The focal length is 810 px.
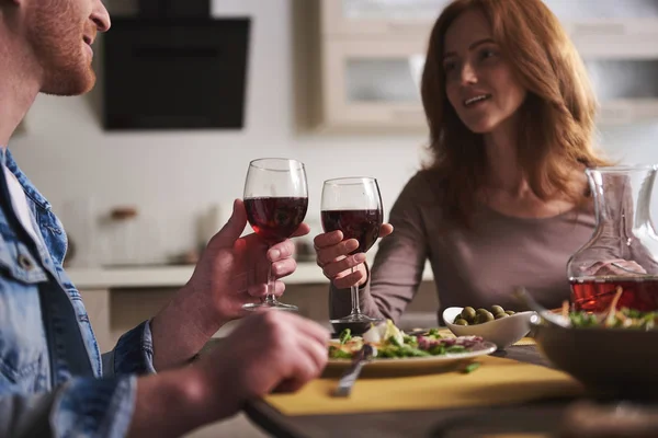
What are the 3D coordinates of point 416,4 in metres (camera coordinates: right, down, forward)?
(0.44, -1.08, 4.10)

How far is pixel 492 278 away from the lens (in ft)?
7.07

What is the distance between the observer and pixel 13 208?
104cm

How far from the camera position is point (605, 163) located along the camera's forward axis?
2.32 meters

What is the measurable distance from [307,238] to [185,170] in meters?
0.73

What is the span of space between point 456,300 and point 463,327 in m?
0.99

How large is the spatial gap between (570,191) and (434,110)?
0.47 metres

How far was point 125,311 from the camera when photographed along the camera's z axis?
3561 millimetres

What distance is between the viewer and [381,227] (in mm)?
1490

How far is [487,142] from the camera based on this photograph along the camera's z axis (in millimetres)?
2395

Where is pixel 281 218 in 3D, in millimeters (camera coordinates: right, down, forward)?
(-82, -1, 1393)

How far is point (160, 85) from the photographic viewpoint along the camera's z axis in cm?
407

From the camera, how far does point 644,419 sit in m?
0.47

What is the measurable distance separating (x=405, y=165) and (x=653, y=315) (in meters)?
3.56

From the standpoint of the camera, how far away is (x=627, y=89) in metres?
4.28

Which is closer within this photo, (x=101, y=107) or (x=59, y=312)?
(x=59, y=312)

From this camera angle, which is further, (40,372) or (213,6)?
(213,6)

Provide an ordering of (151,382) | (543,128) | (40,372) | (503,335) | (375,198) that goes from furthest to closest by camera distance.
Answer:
(543,128) > (375,198) > (503,335) > (40,372) > (151,382)

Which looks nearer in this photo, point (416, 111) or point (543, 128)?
point (543, 128)

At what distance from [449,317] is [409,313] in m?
2.33

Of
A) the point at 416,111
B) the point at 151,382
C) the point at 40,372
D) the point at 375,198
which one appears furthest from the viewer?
the point at 416,111

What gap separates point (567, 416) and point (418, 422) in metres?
0.23

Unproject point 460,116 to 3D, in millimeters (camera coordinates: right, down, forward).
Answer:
(374, -292, 2318)
